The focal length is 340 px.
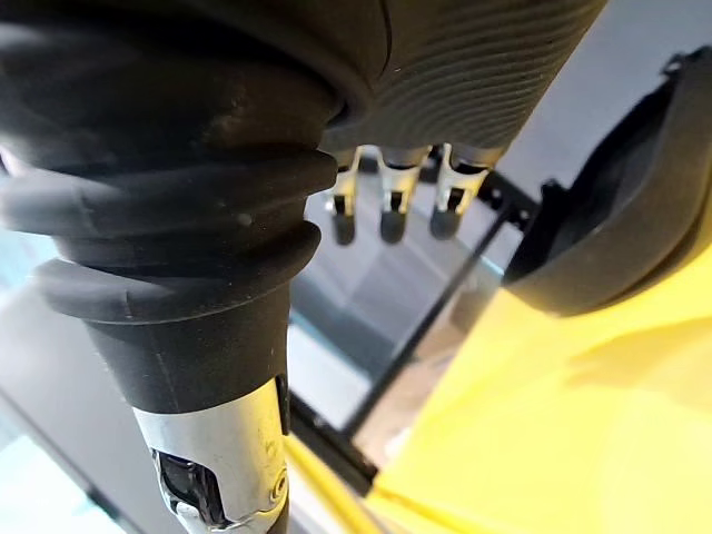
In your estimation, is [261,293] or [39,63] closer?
[39,63]

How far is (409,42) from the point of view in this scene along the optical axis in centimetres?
6.0

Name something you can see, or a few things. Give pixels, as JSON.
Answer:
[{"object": "yellow board", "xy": [535, 423]}]

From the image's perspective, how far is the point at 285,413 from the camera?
83 millimetres

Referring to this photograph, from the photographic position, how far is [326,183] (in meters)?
0.065

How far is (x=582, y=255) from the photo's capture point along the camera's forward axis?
0.776 ft

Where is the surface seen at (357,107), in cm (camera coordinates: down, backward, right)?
(-3.3, -6.4, 0.2)

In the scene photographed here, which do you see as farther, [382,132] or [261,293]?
[382,132]

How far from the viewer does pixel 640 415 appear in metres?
0.173

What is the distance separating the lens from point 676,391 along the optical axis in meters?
0.165

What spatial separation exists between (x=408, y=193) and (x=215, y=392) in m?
0.134

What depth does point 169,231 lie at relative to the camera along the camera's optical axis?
4.8 cm

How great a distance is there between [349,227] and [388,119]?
0.310 ft

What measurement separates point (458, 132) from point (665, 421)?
17.9 centimetres

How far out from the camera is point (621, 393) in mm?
187

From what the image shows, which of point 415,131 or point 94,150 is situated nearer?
point 94,150

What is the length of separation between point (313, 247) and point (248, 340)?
2.2 centimetres

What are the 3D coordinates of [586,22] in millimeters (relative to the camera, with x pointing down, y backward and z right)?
(-54, -70, 51)
